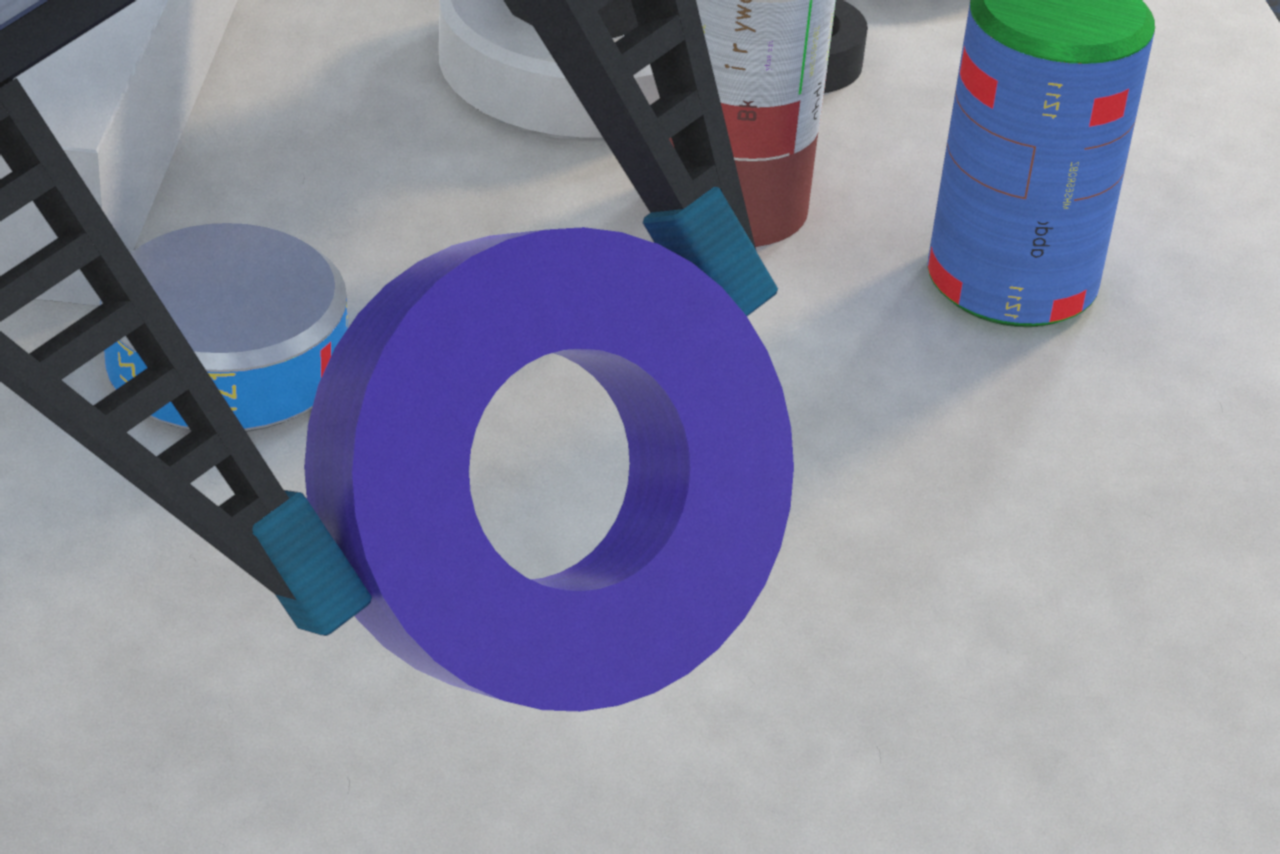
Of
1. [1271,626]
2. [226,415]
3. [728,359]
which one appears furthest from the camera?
[1271,626]

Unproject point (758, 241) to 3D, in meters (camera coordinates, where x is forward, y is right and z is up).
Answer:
(1.011, 0.046, 0.072)

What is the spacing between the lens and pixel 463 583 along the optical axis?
338 millimetres

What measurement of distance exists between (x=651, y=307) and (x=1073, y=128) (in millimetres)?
601

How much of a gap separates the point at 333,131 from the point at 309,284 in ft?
0.517

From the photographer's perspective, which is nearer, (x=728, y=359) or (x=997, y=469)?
(x=728, y=359)

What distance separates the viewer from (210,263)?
3.023ft

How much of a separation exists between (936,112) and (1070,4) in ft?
0.567

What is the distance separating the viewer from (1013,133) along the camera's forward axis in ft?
3.047

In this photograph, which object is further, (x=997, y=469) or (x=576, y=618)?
(x=997, y=469)

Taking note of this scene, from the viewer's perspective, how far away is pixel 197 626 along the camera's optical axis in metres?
0.829

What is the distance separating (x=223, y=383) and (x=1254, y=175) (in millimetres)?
446

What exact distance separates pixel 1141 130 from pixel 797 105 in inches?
7.59

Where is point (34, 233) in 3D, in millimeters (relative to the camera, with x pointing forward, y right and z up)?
(937, -217, 69)

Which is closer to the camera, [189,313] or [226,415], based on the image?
[226,415]

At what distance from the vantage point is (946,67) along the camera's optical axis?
112.7 cm

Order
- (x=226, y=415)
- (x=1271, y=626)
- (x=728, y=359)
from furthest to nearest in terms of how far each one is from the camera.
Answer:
(x=1271, y=626)
(x=728, y=359)
(x=226, y=415)

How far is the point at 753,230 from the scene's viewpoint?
1007 millimetres

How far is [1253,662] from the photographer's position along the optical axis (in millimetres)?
847

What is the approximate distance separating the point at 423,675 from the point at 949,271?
280mm

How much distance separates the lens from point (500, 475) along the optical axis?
89.6 centimetres

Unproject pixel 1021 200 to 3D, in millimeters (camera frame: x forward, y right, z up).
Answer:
(943, 137, 82)

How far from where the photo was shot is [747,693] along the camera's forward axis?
0.821 metres
